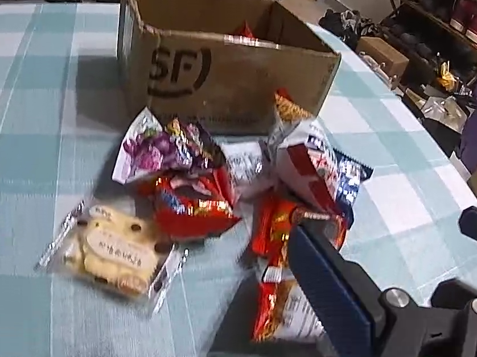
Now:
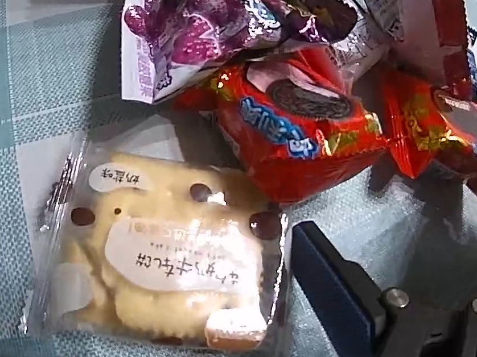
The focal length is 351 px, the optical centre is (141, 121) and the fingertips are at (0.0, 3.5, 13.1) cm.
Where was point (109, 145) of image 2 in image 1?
[102, 201]
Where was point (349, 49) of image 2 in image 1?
[242, 176]
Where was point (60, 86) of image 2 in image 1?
[85, 172]
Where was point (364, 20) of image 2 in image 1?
[262, 160]
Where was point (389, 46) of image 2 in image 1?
[277, 177]
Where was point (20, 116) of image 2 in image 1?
[60, 182]
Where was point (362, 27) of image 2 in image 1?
[257, 164]
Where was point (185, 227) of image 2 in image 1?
[125, 239]
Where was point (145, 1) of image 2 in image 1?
[136, 137]
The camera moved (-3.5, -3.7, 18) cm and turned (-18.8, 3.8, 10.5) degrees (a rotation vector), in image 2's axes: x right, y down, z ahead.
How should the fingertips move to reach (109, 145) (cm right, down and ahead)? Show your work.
Match in image 1: (102, 201)
Lens distortion: too large to triangulate
Estimated depth ~ 14.3 cm
Right of the camera = (x - centre x) * depth / focal length = (109 - 141) * 14.3 / 351 = -1.3 cm
Down from the camera = (y - centre y) * depth / focal length = (145 - 121) * 14.3 / 351 = 1.0 cm
From the fingertips = (right, down, depth) - fingertips = (-1.3, 1.0, 14.3) - (0.0, 3.5, 13.1) = (-1.3, -2.5, 1.2) cm
If I closed now, would that point be between the fingertips? no
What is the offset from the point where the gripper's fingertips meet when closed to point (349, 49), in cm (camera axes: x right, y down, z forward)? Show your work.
Match in image 1: (242, 176)
Lens distortion: too large to triangulate
Estimated depth ~ 14.6 cm
Right of the camera ~ 10.1 cm
Down from the camera ~ -3.5 cm
From the fingertips = (right, down, depth) - fingertips = (10.1, -3.5, 14.6) - (0.0, 3.5, 13.1) = (10.1, -7.0, 1.5) cm
If I closed now, would that point be between the fingertips? no
